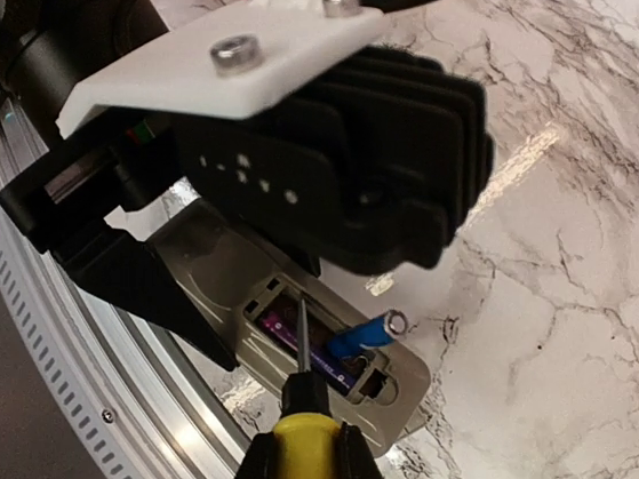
Find the depth of the yellow-handled screwdriver at (303, 450). Use millimeters. A rough figure will do. Number only.

81

How far is the yellow-handled screwdriver at (303, 450) from the point at (109, 109)? Use millimeters. A rough figure will do. Number only.

95

Please tell me the depth of the point at (237, 222) as seen from the camera. Use millimeters. A rough figure will do. Number only.

164

How far is the point at (345, 337) from me, looking through this camera? Use millimeters. A rough figure will do. Number only.

142

Need depth of the point at (532, 224) from the camera. Use millimeters. A rough figure will do. Number only.

180

